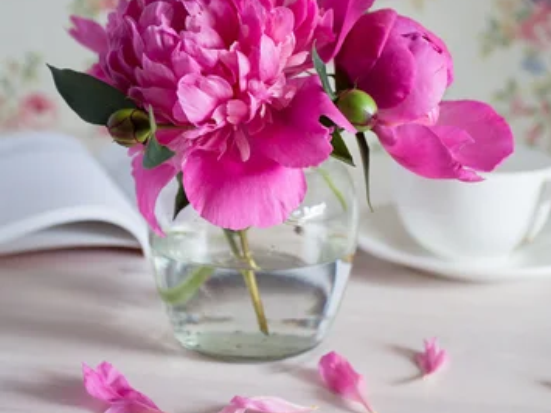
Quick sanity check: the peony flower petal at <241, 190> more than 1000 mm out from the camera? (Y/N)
N

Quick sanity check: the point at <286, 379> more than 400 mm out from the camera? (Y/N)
Y

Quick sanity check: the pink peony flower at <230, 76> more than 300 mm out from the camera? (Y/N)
Y

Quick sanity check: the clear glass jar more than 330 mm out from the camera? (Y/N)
Y

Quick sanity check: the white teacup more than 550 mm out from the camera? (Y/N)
Y

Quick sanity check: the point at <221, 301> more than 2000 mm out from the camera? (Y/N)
N

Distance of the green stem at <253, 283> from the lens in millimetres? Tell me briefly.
Measured from the camera, the green stem at <253, 283> is 743 mm away.

